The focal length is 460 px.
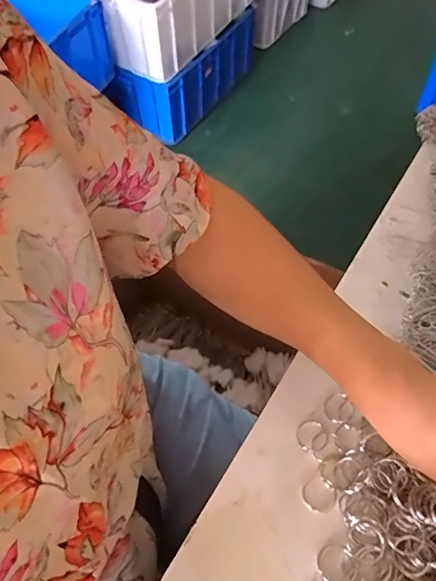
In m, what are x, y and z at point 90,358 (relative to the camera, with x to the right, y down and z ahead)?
(-0.069, 0.037, 0.248)

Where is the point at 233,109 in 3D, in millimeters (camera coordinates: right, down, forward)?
(66, -760, 1916)

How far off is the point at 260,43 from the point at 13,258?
1992 millimetres

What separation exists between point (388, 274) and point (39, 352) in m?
0.342

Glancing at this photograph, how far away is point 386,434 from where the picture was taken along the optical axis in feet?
0.886

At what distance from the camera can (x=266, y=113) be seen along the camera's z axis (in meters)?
1.904

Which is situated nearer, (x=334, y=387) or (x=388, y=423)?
(x=388, y=423)

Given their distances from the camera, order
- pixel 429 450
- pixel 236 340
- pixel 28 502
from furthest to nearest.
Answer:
pixel 236 340, pixel 429 450, pixel 28 502

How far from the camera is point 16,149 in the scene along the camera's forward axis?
220 millimetres

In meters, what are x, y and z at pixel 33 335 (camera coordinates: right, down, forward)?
(-0.088, 0.022, 0.218)

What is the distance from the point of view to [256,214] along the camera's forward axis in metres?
0.366

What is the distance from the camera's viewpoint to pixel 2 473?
199mm

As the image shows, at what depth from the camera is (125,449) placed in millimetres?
311

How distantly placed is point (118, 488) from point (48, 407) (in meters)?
0.117

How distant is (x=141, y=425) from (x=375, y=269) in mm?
271

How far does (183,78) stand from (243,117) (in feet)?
1.488

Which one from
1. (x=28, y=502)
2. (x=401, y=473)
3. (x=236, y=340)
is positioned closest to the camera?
(x=28, y=502)

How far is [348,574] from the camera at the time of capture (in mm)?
308

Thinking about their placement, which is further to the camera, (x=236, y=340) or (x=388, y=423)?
(x=236, y=340)

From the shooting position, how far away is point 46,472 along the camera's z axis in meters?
0.219

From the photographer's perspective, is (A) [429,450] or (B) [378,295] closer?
(A) [429,450]

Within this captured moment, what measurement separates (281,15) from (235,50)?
1.257 feet

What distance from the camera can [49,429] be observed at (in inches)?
8.68
